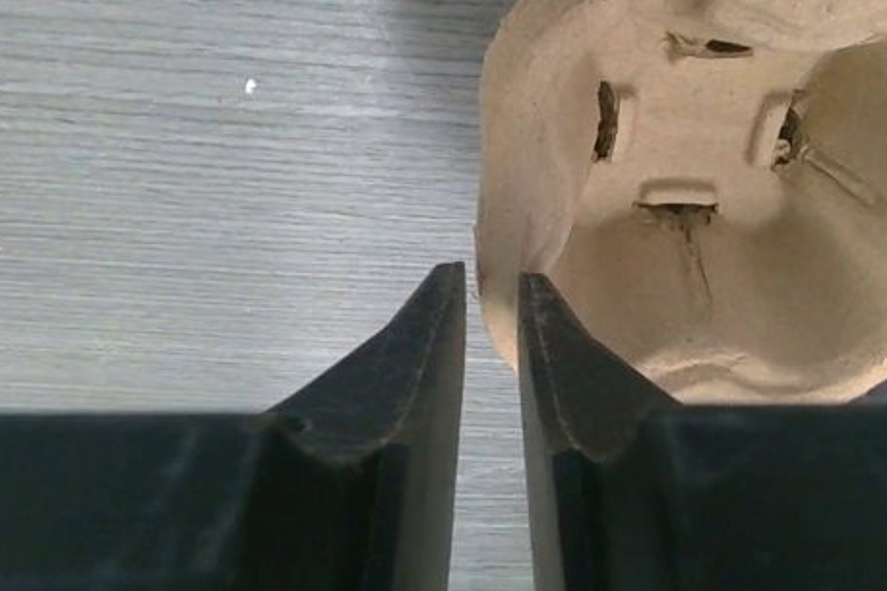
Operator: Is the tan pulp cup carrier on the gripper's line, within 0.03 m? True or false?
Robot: False
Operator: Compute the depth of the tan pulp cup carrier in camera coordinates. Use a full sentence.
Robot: Along the camera's viewing axis, the tan pulp cup carrier is 0.170 m out.
